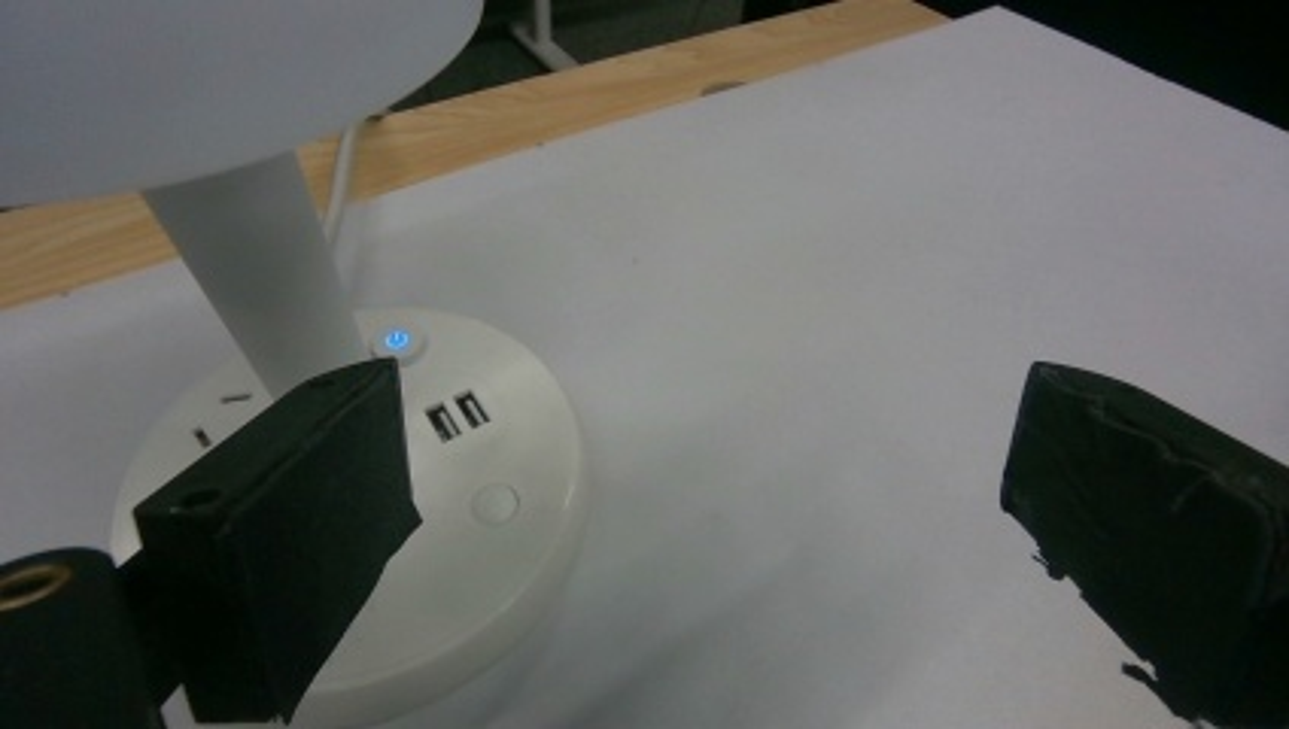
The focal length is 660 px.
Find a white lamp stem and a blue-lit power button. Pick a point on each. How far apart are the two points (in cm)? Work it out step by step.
White lamp stem: at (238, 217), depth ≈ 10.6 cm
Blue-lit power button: at (399, 341), depth ≈ 19.9 cm
Difference across the image ≈ 1.9 cm
Depth difference = 19.9 - 10.6 = 9.3 cm
Total distance = √(difference across the image² + depth difference²) = √(1.9² + 9.3²) = 9.5 cm
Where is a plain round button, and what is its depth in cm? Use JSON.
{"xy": [494, 505], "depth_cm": 17.0}
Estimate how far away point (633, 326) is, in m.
0.253
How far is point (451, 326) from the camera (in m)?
0.206
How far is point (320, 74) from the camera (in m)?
0.077
